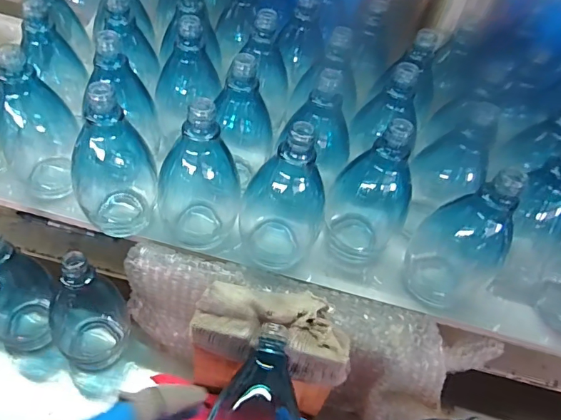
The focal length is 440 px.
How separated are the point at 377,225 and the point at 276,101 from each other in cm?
18.0

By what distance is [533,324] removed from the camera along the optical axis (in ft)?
1.461

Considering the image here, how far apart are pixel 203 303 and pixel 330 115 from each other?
20.1 cm

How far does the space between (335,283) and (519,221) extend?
172 millimetres

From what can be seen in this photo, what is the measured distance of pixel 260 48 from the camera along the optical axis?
0.467 meters

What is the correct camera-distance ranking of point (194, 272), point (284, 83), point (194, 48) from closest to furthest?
point (194, 272) < point (194, 48) < point (284, 83)

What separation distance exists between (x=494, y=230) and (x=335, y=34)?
238 millimetres

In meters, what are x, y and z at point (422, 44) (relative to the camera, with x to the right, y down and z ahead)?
(0.144, -0.168, 0.473)

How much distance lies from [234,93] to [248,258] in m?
0.153

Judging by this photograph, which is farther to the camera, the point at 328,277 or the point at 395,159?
the point at 328,277

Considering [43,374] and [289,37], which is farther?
[289,37]

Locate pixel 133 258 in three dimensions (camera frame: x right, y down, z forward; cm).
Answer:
(-13.4, 4.5, 39.1)

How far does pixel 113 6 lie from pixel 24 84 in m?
0.125

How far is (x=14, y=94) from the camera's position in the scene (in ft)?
1.193

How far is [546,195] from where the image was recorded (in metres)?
0.392

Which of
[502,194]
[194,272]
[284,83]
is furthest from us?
[284,83]

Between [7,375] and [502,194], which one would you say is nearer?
[502,194]

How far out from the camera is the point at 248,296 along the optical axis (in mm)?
353

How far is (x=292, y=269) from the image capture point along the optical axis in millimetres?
419

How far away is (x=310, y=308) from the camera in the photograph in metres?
0.355

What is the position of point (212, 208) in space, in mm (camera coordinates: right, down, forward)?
(-66, -1, 420)

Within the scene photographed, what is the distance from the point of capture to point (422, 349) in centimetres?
38.3

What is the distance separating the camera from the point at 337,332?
0.351 meters
